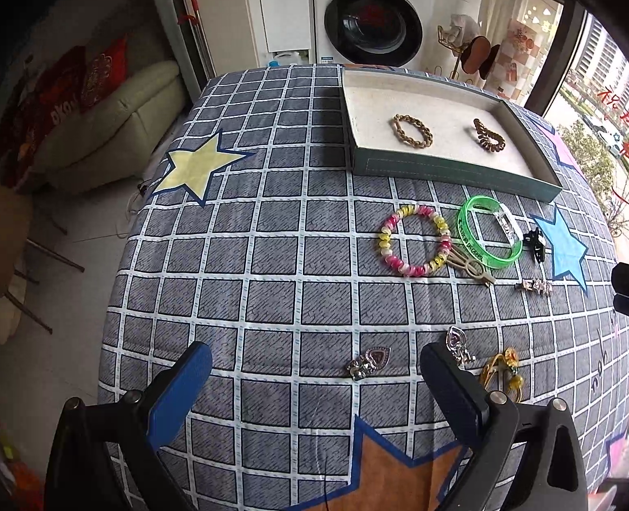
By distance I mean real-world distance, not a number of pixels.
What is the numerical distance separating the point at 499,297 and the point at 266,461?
23.9cm

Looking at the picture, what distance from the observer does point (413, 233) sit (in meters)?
0.210

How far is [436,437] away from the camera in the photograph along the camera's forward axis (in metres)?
0.135

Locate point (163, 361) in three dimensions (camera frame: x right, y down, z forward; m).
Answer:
(-0.127, 0.087, 0.169)

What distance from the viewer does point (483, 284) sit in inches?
7.36

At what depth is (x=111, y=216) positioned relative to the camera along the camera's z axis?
3.159ft

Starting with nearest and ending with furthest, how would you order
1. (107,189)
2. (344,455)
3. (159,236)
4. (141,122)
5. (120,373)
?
(344,455) < (120,373) < (159,236) < (141,122) < (107,189)

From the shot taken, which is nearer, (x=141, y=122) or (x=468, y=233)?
(x=468, y=233)

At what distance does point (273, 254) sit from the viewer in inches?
8.15

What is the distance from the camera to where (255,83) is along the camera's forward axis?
35.2 cm

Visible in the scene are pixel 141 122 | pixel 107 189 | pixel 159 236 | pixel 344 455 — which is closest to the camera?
pixel 344 455

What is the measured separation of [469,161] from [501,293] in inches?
6.51

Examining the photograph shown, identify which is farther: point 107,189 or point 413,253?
point 107,189

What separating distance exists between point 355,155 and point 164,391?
0.225m

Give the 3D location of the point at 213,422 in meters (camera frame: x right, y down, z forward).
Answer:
(-0.077, 0.125, 0.148)

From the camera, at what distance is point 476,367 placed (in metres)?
0.156

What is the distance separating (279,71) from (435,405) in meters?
0.519

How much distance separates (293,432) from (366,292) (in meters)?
0.120

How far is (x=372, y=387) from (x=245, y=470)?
118 millimetres

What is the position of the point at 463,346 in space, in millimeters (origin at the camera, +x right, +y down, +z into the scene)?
(116, 69, 162)

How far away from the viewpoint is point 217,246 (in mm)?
213

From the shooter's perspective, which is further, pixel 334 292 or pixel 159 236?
pixel 159 236

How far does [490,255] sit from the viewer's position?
183 millimetres
